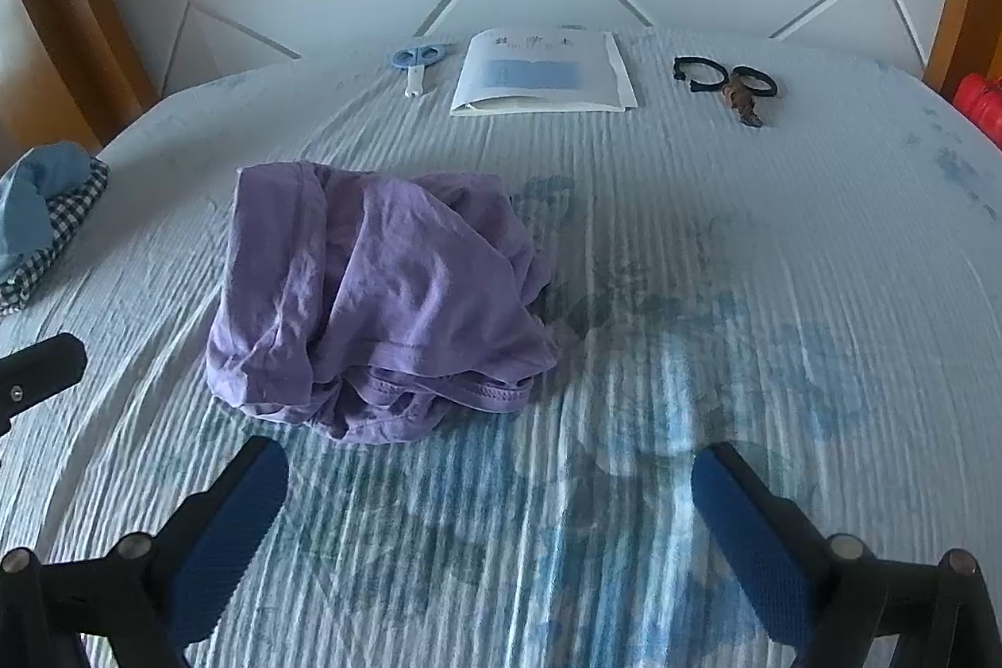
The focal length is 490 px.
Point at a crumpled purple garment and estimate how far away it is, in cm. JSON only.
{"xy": [375, 306], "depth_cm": 23.4}
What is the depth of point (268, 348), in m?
0.227
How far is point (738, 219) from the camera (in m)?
0.323
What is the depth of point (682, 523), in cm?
21.1
